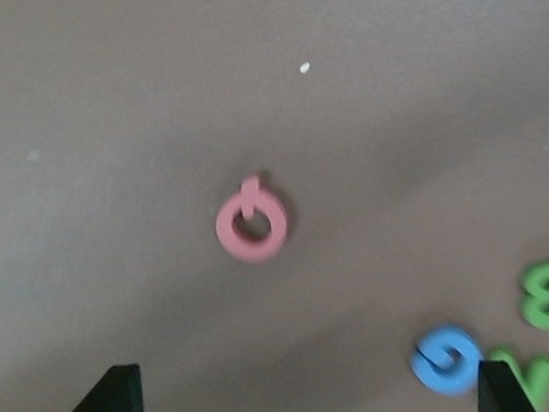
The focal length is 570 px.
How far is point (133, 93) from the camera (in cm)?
26.0
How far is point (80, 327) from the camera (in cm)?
28.1
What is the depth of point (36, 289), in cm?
27.8
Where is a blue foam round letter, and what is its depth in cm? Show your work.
Position in the image: (448, 355)
Edge pixels: (433, 390), (463, 331)
Size in the image = sqrt((463 - 433)**2 + (390 - 331)**2) = 66 px
Physical size ~ 3.3 cm
Depth = focal length * physical size / size in the image = 570 * 3.3 / 66 = 28.5 cm
